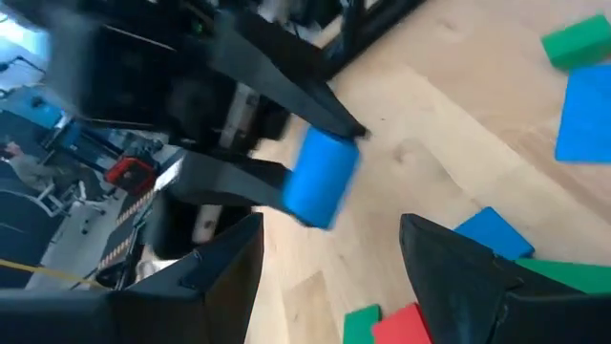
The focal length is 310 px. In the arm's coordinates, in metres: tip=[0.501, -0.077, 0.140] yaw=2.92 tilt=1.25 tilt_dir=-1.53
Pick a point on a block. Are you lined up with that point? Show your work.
Block: pixel (320, 177)
Going straight down, the gripper lands at: (336, 229)
Error right in the picture ~ 0.005 m, after correcting for the viewing angle (in raw pixels, the point is left of the landing spot)
Error up in the picture ~ 0.009 m
Picture right, in the arm's axes = (cos(yaw), sin(yaw)) = (cos(2.92), sin(2.92)) = (-0.976, 0.220)
Picture up, in the arm's axes = (-sin(yaw), cos(yaw)) = (-0.220, -0.976)
Move = error right * picture right + error up * picture up = 0.005 * (-0.976, 0.220) + 0.009 * (-0.220, -0.976) = (-0.007, -0.008) m
New position = tip + move = (0.501, -0.077) + (-0.007, -0.008) = (0.494, -0.085) m
Length of the move = sqrt((-0.007)**2 + (-0.008)**2) = 0.011 m
Lined up (within 0.02 m)? 0.011 < 0.02, so yes
